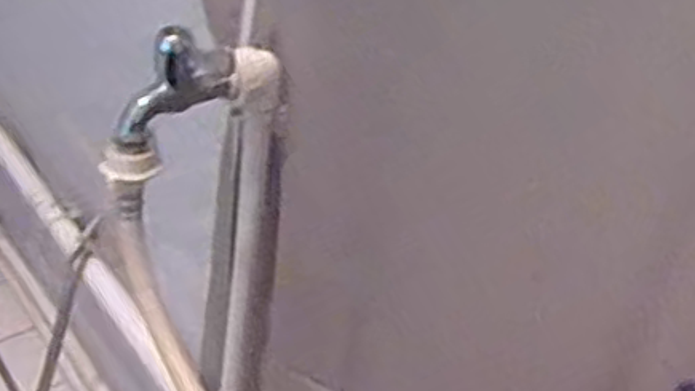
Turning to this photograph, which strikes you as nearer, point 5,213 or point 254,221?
point 254,221

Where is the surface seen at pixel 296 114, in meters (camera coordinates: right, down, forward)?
(-0.038, -0.061, 0.689)

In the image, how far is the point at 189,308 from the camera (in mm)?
1189

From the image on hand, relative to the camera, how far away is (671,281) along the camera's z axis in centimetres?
45.1

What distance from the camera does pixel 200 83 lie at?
0.61 meters

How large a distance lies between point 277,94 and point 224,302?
0.704ft

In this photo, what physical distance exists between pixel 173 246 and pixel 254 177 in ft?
1.42

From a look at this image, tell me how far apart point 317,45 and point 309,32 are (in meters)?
0.01

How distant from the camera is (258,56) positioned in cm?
65.9

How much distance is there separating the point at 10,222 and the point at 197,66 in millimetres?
979

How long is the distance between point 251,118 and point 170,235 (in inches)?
18.08

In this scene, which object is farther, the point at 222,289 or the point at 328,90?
the point at 222,289

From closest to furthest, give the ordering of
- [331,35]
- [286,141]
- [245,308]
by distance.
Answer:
[331,35] < [286,141] < [245,308]

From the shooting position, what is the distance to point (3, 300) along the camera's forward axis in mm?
1567

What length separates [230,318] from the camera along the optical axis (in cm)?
78.3

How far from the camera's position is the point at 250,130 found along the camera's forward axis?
717 mm

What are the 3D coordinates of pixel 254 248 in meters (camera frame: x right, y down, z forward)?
(-0.077, 0.044, 0.760)

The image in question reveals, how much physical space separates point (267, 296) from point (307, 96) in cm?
18.4

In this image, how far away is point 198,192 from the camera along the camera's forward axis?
107.6cm

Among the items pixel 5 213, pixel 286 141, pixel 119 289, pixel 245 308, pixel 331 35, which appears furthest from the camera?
pixel 5 213

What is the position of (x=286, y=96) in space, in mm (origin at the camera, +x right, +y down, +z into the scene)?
(-45, -74, 687)

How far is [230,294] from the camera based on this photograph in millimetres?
784

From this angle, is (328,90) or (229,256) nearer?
(328,90)
